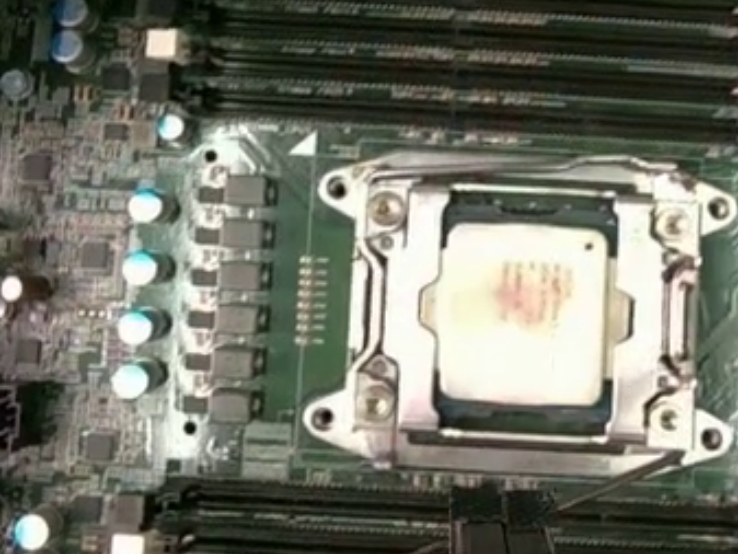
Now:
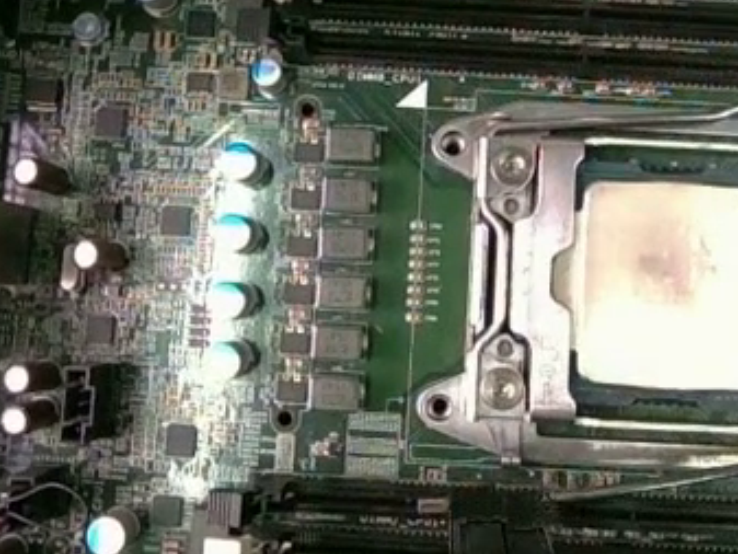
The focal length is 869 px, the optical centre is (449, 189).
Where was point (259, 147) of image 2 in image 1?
[166, 191]
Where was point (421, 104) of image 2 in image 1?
[310, 151]
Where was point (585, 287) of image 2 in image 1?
[449, 316]
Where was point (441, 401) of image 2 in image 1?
[326, 413]
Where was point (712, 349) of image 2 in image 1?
[558, 369]
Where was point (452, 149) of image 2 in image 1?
[337, 193]
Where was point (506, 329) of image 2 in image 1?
[380, 351]
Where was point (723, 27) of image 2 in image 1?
[578, 84]
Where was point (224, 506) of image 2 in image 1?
[129, 506]
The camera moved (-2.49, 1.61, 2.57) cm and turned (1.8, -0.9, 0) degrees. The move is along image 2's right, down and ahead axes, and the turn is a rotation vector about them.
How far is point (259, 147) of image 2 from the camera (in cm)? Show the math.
Same point in image 1: (166, 191)
Lens distortion: small
With the camera's turn undone = (166, 191) rotated by (-1.8, 0.9, 0) degrees = (181, 218)
Disparity in x = 181 - 259 = -78 px
Pixels from centre = 181 - 449 = -268 px
Depth = (focal length * move right - pixels from centre * move ahead) / disparity = (869 * (-2.49) - (-268) * 2.57) / (-78) = (-2163.81 - (-688.76)) / (-78) = -1475.05 / (-78) = 18.9 cm
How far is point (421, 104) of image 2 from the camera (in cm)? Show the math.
Same point in image 1: (310, 151)
Lens distortion: small
With the camera's turn undone = (310, 151) rotated by (-1.8, 0.9, 0) degrees = (324, 178)
Disparity in x = 324 - 421 = -97 px
Pixels from centre = 324 - 449 = -125 px
Depth = (focal length * move right - pixels from centre * move ahead) / disparity = (869 * (-2.49) - (-125) * 2.57) / (-97) = (-2163.81 - (-321.25)) / (-97) = -1842.56 / (-97) = 19.0 cm
